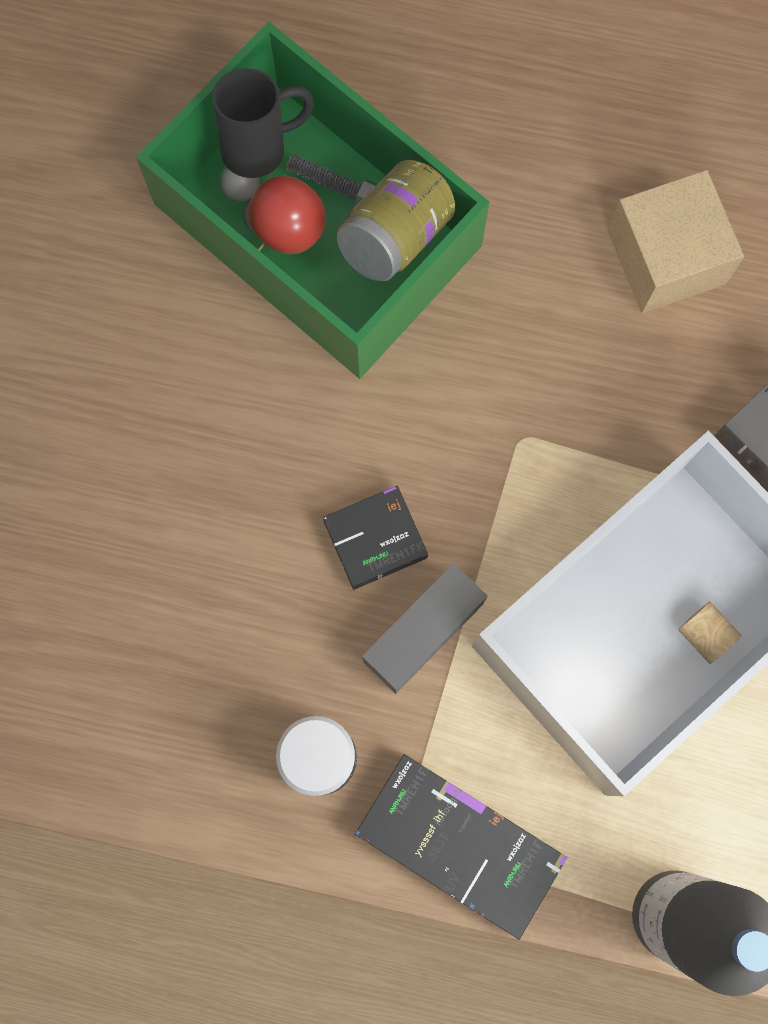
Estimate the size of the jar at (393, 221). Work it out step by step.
True span ≈ 12.7 cm
Edge pixels: (352, 266), (439, 173)
Apparent span = √((439 − 352)² + (266 − 173)²) = 127 px
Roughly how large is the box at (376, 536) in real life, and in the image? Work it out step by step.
True span ≈ 8.5 cm
Edge pixels: (337, 553), (413, 521)
Apparent span = √((413 − 337)² + (553 − 521)²) = 82 px
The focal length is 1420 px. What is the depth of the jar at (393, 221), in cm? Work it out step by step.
Depth = focal length × true span / apparent span = 1420 × 12.7 / 127 = 142.0 cm
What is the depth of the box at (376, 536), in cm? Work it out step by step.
Depth = focal length × true span / apparent span = 1420 × 8.5 / 82 = 147.2 cm
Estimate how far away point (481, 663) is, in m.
1.460
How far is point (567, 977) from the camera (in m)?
2.261
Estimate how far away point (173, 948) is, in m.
2.270
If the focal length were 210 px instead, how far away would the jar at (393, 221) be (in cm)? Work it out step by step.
Depth = focal length × true span / apparent span = 210 × 12.7 / 127 = 21.0 cm
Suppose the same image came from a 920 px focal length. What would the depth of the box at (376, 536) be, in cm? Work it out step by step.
Depth = focal length × true span / apparent span = 920 × 8.5 / 82 = 95.4 cm
